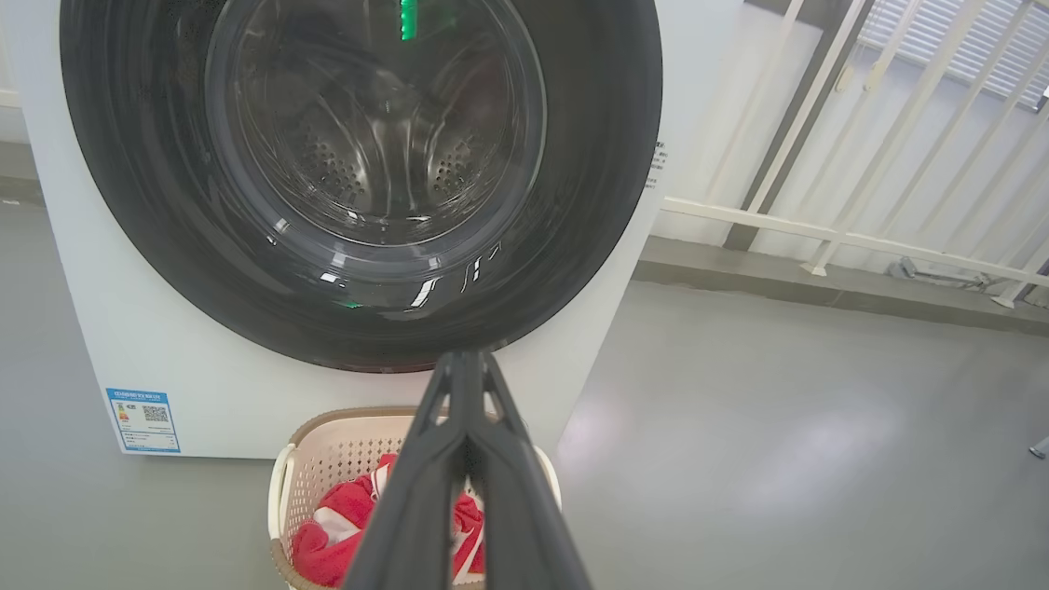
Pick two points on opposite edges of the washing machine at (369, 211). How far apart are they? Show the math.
Real span ≈ 58.0 cm
Endpoints: (48, 211), (655, 211)
Apparent span = 655 - 48 = 607 px
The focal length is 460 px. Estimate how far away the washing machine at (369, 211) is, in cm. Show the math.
Distance from the camera = focal length * real span / apparent span = 460 * 58.0 / 607 = 44.0 cm
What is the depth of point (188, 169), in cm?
37.9
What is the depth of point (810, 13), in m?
1.22
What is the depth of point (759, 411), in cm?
90.0
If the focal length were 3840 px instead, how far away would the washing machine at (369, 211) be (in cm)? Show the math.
Distance from the camera = focal length * real span / apparent span = 3840 * 58.0 / 607 = 366.9 cm
